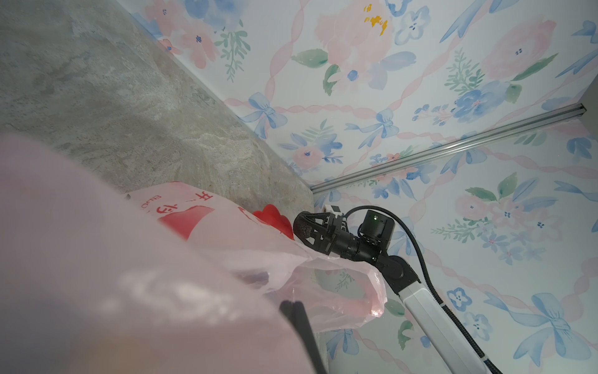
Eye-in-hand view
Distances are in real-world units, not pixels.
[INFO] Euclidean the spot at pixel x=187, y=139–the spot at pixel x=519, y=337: 99.1 cm.
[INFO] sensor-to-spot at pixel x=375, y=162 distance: 91.5 cm.
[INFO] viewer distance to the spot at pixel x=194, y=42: 45.8 cm.
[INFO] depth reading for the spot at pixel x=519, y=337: 58.3 cm.
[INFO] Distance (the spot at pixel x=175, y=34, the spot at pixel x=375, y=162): 79.3 cm.
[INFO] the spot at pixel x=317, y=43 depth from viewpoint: 48.4 cm.
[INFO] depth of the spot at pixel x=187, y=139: 43.6 cm.
